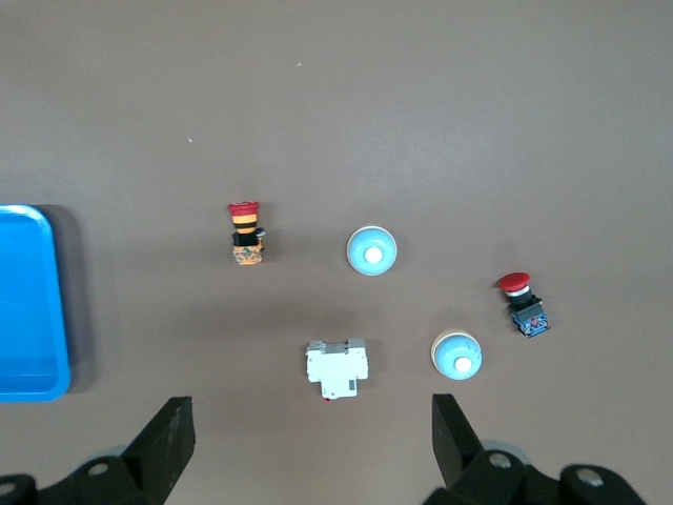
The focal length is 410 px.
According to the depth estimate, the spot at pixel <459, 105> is 0.502m from the camera.
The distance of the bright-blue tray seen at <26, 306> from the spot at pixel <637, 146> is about 0.830m.
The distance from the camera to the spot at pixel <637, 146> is 0.504m.
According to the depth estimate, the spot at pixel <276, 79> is 0.503m from the camera.
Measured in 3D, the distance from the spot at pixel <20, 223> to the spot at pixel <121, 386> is 0.258m.
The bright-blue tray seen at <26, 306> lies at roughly 0.553m from the camera.
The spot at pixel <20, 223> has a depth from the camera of 0.533m.
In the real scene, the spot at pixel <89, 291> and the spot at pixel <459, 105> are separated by 0.545m, point to point.
